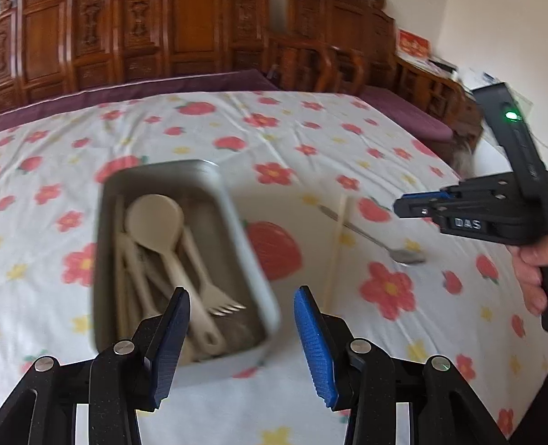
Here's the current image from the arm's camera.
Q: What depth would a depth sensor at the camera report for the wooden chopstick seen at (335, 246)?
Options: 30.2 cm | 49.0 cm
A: 30.2 cm
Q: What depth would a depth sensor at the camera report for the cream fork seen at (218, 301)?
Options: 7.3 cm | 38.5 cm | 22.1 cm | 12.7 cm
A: 22.1 cm
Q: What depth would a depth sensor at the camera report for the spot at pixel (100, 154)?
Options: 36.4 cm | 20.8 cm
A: 36.4 cm
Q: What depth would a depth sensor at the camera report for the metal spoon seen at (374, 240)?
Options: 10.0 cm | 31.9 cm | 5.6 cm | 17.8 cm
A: 31.9 cm
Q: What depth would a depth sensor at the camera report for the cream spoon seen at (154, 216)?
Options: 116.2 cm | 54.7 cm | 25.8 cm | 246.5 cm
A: 25.8 cm
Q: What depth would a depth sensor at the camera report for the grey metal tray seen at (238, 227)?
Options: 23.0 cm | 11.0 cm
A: 23.0 cm
